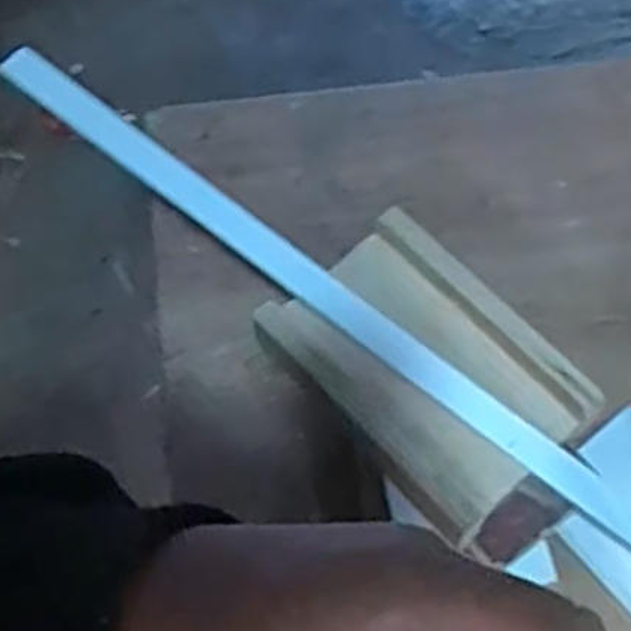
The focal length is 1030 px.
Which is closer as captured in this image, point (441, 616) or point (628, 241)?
point (441, 616)

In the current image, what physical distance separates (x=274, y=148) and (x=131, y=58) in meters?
1.120

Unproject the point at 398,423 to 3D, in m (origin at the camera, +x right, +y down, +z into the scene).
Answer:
(0.052, 0.068, 0.653)

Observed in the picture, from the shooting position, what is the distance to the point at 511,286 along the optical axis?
0.848m

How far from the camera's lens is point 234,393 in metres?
0.804

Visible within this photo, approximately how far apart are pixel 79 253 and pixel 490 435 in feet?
3.836

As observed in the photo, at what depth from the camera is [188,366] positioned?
814 millimetres

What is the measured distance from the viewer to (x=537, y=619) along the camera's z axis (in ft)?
0.782

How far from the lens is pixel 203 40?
1931 mm

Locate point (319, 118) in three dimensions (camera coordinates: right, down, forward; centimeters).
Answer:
(0.3, -18.3, 94.4)

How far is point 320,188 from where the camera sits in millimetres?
882

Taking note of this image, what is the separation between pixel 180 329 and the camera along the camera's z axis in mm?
814

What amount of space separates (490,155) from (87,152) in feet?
3.496

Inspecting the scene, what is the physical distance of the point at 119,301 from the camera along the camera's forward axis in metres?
1.692

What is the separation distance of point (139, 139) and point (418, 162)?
11.40 inches

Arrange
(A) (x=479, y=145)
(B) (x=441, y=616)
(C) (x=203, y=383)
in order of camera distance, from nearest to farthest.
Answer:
(B) (x=441, y=616), (C) (x=203, y=383), (A) (x=479, y=145)

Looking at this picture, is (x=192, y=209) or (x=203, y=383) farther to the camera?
(x=203, y=383)

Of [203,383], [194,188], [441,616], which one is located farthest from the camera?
[203,383]

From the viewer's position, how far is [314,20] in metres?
1.983

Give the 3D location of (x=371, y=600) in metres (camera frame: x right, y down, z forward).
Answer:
(0.013, 0.065, 0.239)

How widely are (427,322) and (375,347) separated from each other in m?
0.063

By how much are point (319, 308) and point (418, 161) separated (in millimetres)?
261

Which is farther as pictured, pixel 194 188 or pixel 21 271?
pixel 21 271
